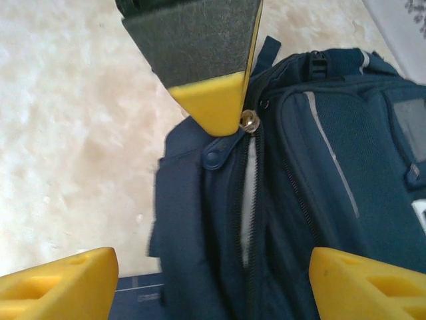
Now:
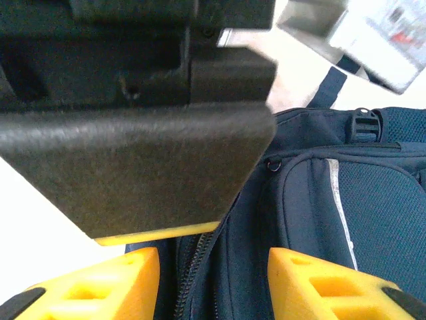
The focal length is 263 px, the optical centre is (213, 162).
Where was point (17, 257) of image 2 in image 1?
[45, 223]
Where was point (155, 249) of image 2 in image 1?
on the gripper
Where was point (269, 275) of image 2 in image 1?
on the gripper
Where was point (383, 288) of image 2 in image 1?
on the gripper
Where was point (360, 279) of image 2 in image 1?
on the gripper
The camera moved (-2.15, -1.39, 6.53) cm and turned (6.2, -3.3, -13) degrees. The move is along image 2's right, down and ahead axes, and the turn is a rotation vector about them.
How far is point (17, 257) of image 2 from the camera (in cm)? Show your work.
Same point in image 1: (45, 223)
Lens distortion: small
Without the rotation = (45, 223) rotated by (-6.2, 3.3, 13) degrees = (50, 213)
Parallax in y = 213 − 257 = -44 px
Pixels from centre = 213 − 162 = 51 px
Depth = (focal length × move down − pixels from centre × move ahead) / parallax = (263 × (-1.39) − 51 × 6.53) / (-44) = (-365.57 − 333.03) / (-44) = -698.6 / (-44) = 15.9 cm
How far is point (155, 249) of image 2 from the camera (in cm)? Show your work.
Same point in image 1: it moves with the camera, so can't triangulate
Estimated depth ≈ 8.8 cm
